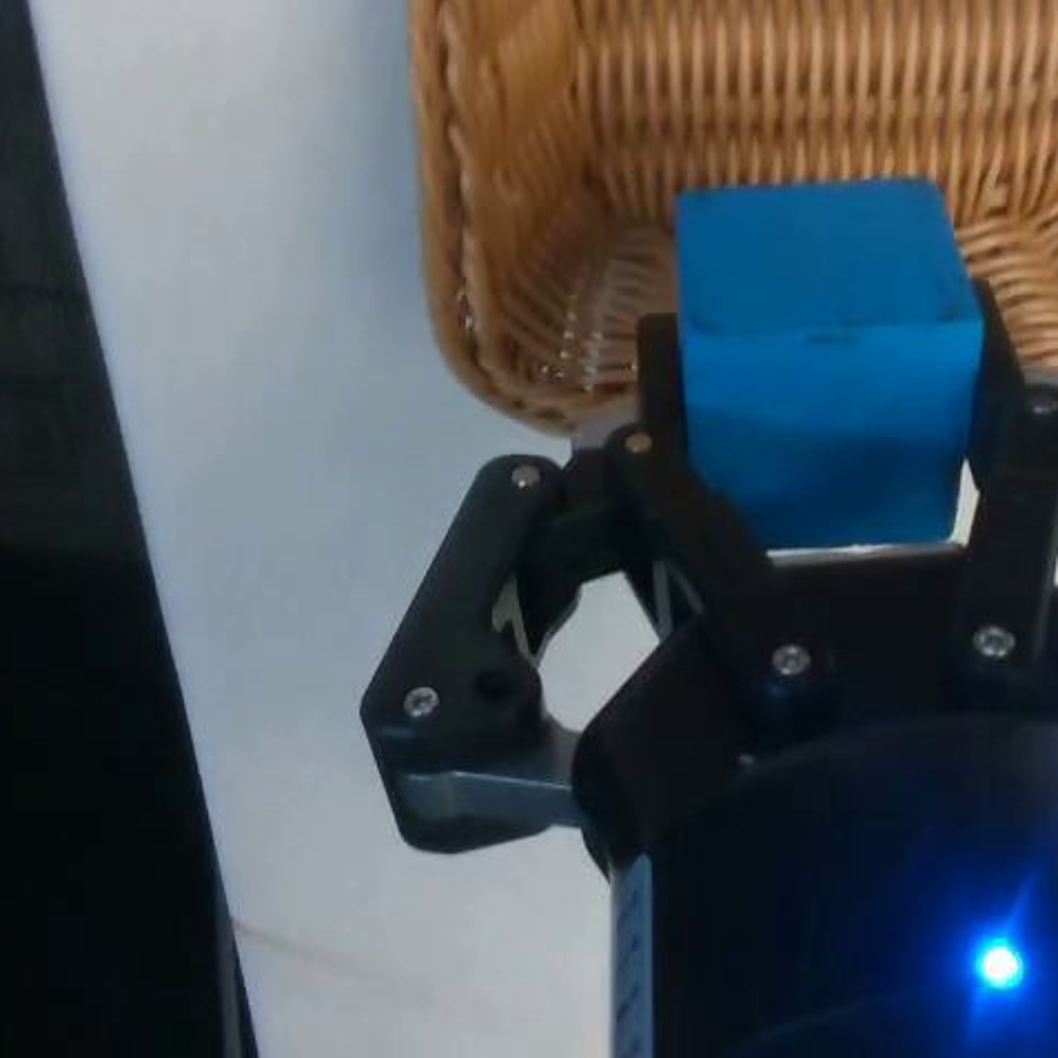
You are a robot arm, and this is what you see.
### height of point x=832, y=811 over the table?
Its height is 25.8 cm.

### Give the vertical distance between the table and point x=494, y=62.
Its height is 5.4 cm.

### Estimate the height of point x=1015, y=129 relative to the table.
It's 1.8 cm up.

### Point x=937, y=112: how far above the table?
It's 1.9 cm up.

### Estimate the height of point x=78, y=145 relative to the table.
It's 0.0 cm up.

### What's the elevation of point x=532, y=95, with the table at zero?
Its height is 3.6 cm.

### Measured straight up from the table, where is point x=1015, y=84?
It's 1.6 cm up.

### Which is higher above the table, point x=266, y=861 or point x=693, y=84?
Point x=693, y=84 is higher.

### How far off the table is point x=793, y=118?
Its height is 2.0 cm.

